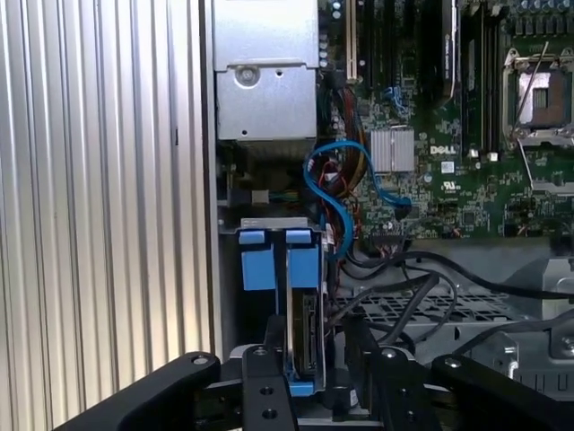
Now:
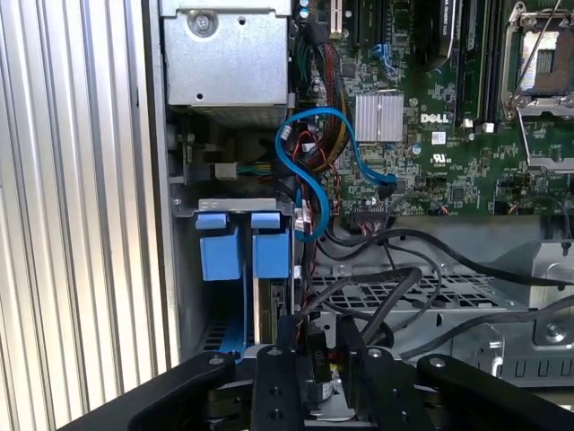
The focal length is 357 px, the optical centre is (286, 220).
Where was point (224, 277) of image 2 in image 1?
[262, 286]
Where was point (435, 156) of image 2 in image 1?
[445, 184]
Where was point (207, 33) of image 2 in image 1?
[251, 83]
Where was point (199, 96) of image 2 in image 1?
[244, 132]
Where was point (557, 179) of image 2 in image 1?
[562, 202]
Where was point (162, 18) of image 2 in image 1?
[216, 72]
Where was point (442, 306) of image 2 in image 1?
[459, 321]
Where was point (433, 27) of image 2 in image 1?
[437, 72]
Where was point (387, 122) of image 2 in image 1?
[400, 154]
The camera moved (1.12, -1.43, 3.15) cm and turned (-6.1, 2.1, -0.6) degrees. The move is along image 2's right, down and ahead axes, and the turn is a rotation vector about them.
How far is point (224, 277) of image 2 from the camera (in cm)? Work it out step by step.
Same point in image 1: (262, 286)
Lens distortion: small
Without the rotation = (262, 286) rotated by (6.1, -2.1, 0.6) degrees = (249, 247)
Disparity in y = 247 − 277 = -30 px
Pixels from centre = 247 − 220 = 27 px
Depth = (focal length × move down − pixels from centre × move ahead) / disparity = (357 × (-1.43) − 27 × 3.15) / (-30) = (-510.51 − 85.05) / (-30) = -595.56 / (-30) = 19.9 cm
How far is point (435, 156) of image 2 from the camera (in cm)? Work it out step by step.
Same point in image 1: (445, 184)
Lens distortion: small
Without the rotation = (445, 184) rotated by (6.1, -2.1, 0.6) degrees = (433, 148)
Disparity in y = 148 − 156 = -8 px, too small to triangulate
Estimated depth ≈ 33.5 cm
